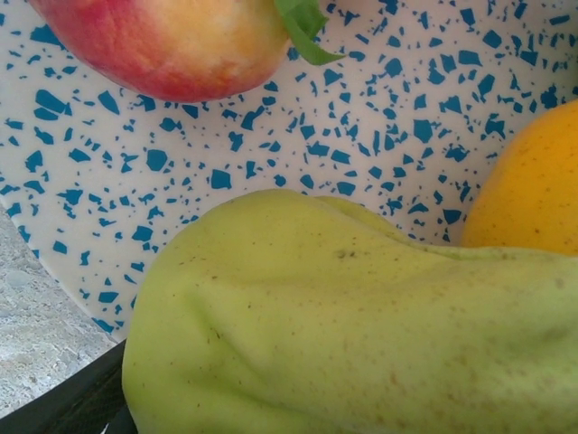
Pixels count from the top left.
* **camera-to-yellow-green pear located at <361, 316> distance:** 5cm
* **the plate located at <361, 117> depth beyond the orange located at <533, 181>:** 4cm
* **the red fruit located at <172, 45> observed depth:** 6cm
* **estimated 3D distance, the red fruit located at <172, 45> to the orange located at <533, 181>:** 8cm
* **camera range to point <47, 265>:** 10cm
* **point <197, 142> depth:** 11cm
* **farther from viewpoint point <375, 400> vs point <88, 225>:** point <88, 225>
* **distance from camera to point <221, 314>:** 6cm
